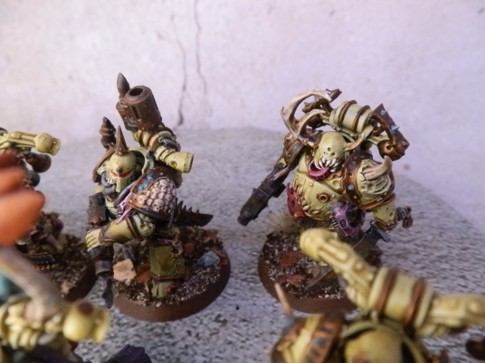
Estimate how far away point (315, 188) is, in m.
0.06
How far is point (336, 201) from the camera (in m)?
0.06
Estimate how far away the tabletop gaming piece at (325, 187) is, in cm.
7.2
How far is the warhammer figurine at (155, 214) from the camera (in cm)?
7.3
